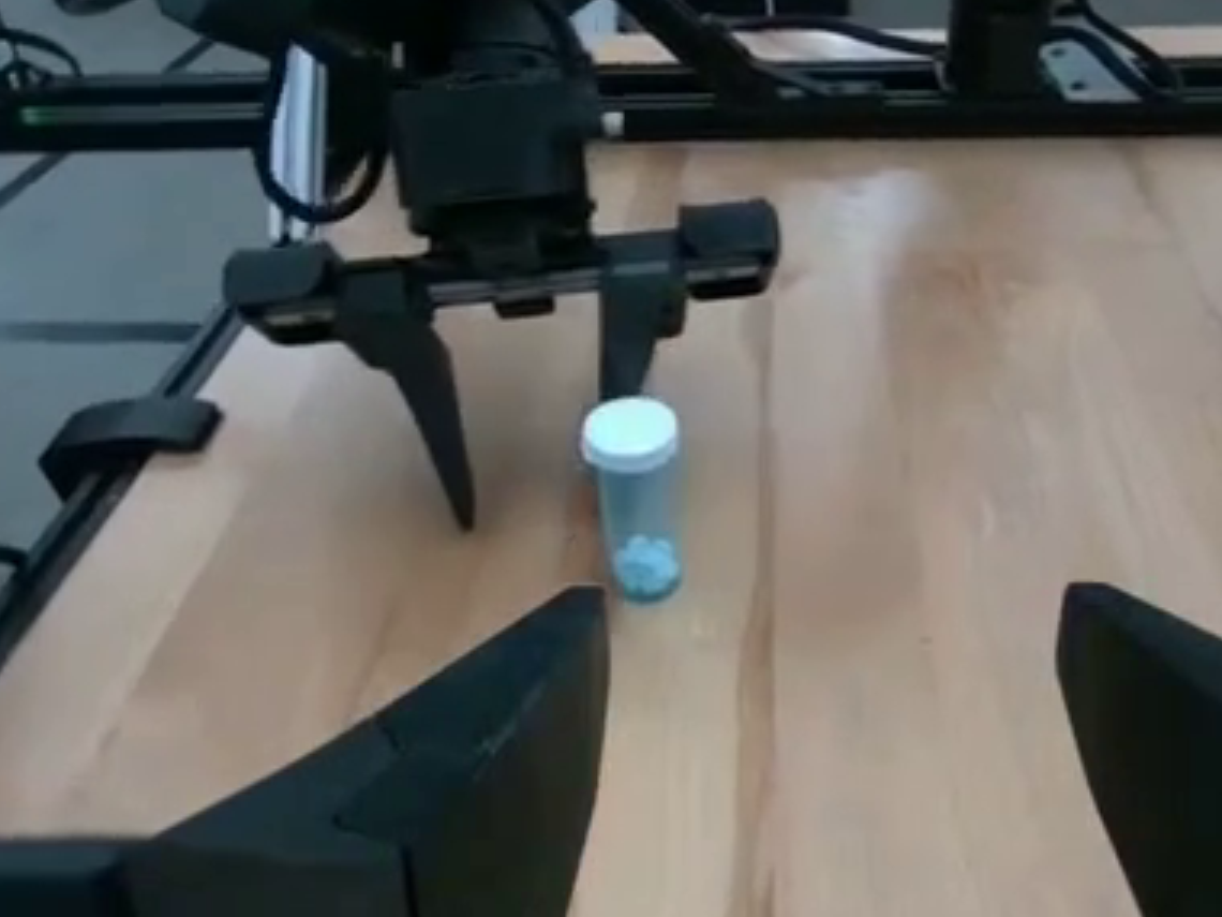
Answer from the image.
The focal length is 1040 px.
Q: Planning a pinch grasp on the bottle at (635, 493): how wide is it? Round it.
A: ~2 cm
